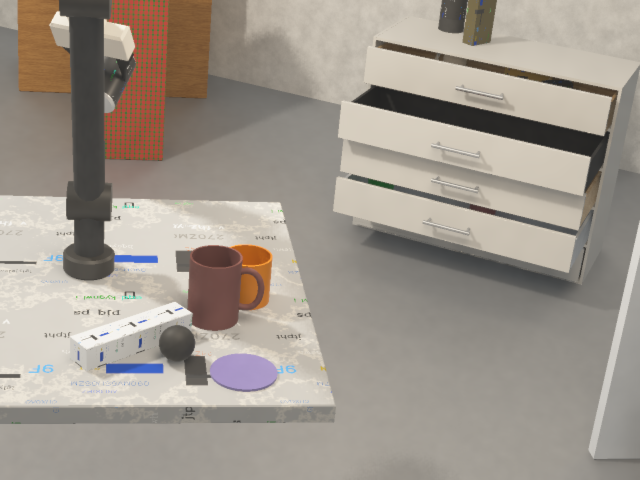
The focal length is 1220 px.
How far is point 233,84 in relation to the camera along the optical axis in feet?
15.899

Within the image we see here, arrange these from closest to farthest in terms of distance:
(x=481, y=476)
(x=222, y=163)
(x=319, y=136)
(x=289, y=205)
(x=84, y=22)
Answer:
1. (x=84, y=22)
2. (x=481, y=476)
3. (x=289, y=205)
4. (x=222, y=163)
5. (x=319, y=136)

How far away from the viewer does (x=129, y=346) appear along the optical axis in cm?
176.7

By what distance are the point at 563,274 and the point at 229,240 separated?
161.3 cm

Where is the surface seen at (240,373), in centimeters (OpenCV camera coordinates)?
(-11.4, 19.2, 175.3)

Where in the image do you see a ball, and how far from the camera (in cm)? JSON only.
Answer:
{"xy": [177, 343], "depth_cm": 174.3}

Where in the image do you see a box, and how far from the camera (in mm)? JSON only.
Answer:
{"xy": [126, 336], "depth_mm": 1755}

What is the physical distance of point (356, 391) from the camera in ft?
9.490

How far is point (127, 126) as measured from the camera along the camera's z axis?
3993 mm

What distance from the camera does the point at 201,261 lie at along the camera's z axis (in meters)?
1.888

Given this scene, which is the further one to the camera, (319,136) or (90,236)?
(319,136)

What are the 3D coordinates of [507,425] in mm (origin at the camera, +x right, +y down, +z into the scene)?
(433, 428, 2820)

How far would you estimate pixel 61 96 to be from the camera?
454.0 centimetres

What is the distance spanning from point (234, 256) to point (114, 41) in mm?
477

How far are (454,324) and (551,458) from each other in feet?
1.970

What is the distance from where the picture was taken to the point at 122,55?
6.963 feet

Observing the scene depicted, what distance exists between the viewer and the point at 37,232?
211.2cm

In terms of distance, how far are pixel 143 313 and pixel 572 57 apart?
2.037m

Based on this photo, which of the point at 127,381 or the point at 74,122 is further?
the point at 74,122
